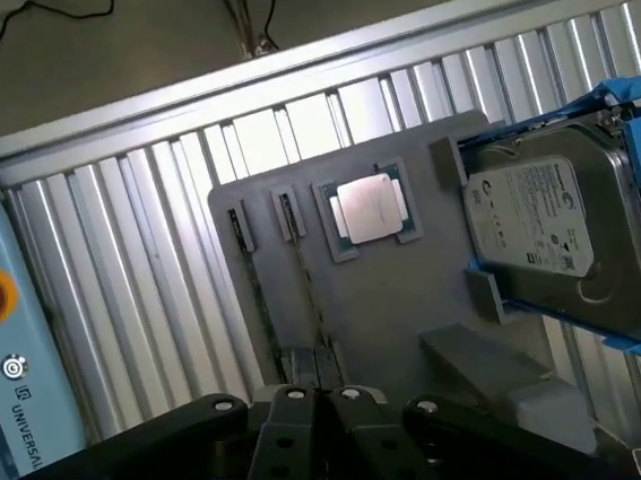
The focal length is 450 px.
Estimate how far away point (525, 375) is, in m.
0.21
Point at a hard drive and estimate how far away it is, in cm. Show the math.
Pixel: (552, 191)
Endpoints: (536, 130), (579, 323)
Apparent size = √((579 − 536)² + (323 − 130)²) = 198 px
True size ≈ 10.0 cm
Depth = focal length × true size / apparent size = 450 × 10.0 / 198 = 22.7 cm
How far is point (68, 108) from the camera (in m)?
1.13
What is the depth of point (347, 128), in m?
0.32
